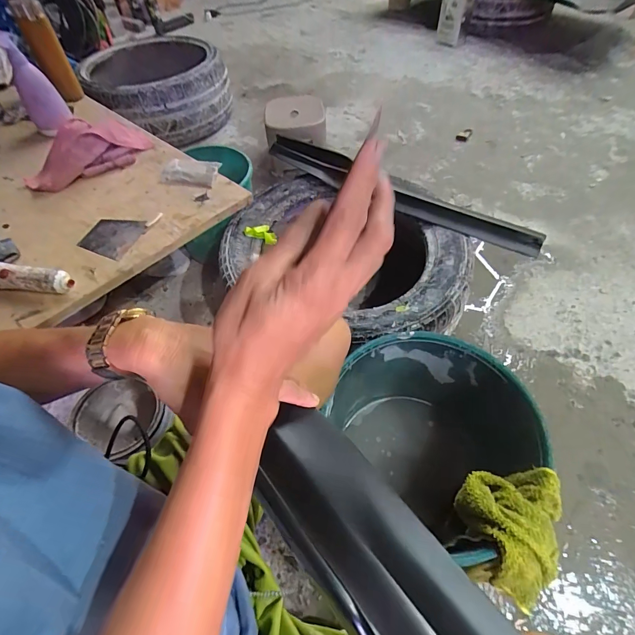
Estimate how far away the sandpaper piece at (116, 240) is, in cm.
66.0
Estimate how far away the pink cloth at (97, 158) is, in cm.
76.1
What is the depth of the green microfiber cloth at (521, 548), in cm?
43.6
